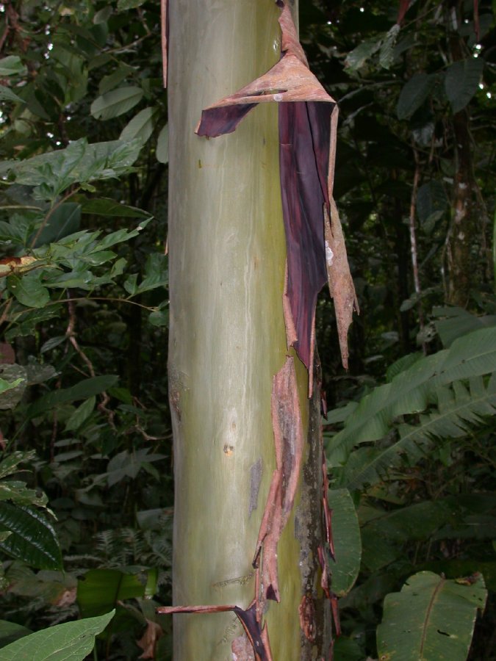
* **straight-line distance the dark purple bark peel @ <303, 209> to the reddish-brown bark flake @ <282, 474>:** 0.34 m
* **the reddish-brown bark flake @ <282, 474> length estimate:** 0.30 m
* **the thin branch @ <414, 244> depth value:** 2.86 m
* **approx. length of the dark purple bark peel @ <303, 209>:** 0.34 m
